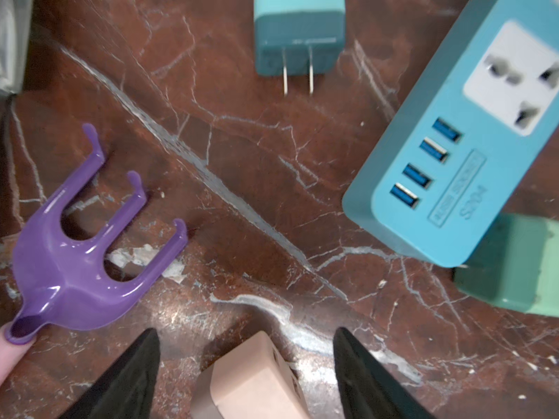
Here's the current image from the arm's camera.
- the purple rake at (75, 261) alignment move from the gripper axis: left by 91 mm; up by 7 mm
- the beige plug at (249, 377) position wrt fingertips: right by 2 mm; down by 28 mm; forward by 4 mm
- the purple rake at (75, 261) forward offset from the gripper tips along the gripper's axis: 42 mm
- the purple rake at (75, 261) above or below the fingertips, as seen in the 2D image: above
